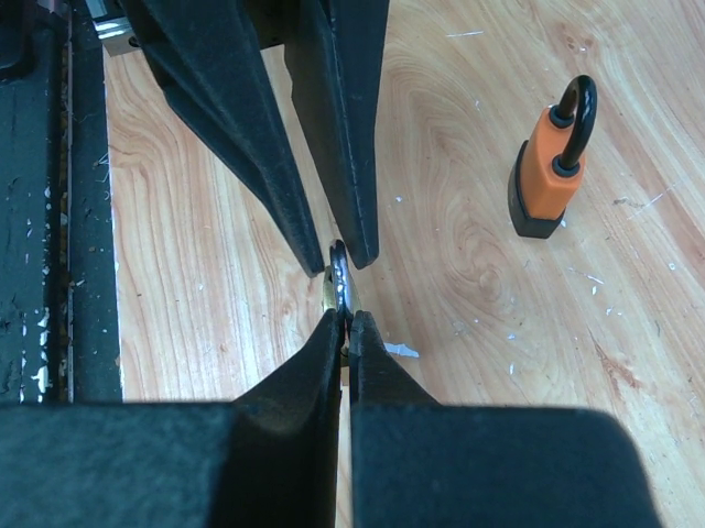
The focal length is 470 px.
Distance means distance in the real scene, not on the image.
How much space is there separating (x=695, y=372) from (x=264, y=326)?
0.185m

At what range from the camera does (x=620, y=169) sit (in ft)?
0.771

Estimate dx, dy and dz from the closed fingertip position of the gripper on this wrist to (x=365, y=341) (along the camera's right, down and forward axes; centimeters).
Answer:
(0.3, 0.0, -3.7)

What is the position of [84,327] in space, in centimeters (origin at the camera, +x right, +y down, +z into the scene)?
(-12.6, 3.0, 22.6)

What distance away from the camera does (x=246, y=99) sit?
0.109 metres

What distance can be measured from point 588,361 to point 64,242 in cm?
25.3

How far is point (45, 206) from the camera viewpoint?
0.242 m

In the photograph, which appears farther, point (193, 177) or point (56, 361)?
point (193, 177)

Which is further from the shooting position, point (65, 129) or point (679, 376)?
point (65, 129)

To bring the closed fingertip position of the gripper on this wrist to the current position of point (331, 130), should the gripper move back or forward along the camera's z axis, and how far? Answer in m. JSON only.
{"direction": "back", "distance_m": 0.023}

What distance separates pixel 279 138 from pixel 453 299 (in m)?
0.123

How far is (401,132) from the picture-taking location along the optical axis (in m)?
0.251

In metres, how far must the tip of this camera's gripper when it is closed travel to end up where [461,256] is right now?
0.089

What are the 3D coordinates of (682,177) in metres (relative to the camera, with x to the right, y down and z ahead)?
(0.167, -0.044, 0.232)

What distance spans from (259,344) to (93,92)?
189 millimetres

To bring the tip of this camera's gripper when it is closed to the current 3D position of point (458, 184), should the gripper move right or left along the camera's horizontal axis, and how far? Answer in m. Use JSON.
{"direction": "right", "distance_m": 0.054}

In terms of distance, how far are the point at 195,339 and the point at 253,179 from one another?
0.092 meters

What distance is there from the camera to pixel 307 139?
0.155 m

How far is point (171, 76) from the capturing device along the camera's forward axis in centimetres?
13.4

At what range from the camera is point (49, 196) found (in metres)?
0.245

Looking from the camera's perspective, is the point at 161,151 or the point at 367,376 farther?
the point at 161,151

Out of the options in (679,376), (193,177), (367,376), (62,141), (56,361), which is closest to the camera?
(367,376)

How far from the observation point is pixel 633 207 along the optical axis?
22.6cm

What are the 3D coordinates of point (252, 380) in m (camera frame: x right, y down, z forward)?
(-0.042, 0.049, 0.201)

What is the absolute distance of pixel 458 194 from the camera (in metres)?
0.233

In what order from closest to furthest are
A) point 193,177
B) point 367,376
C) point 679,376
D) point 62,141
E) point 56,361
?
point 367,376
point 679,376
point 56,361
point 193,177
point 62,141

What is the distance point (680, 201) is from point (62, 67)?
13.92 inches
